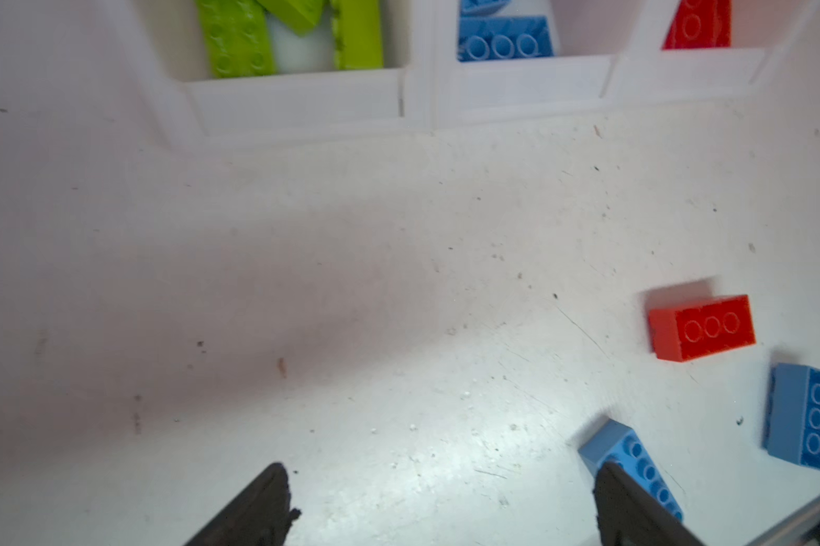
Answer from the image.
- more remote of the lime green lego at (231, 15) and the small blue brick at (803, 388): the small blue brick
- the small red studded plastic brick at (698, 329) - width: 32mm
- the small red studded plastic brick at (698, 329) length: 69mm
